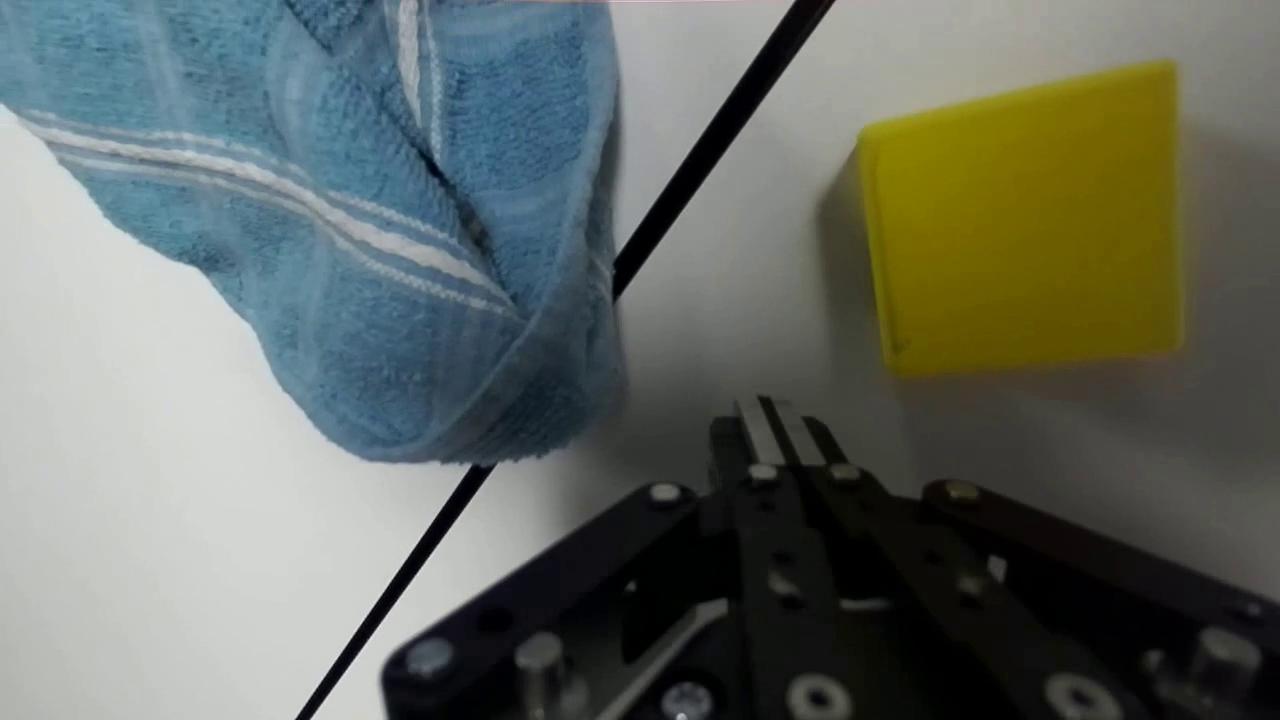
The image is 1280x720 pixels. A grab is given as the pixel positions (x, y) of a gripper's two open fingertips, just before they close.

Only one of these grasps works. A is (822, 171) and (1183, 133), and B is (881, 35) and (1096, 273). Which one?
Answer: A

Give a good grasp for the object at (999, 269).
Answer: [[823, 252], [1195, 190]]

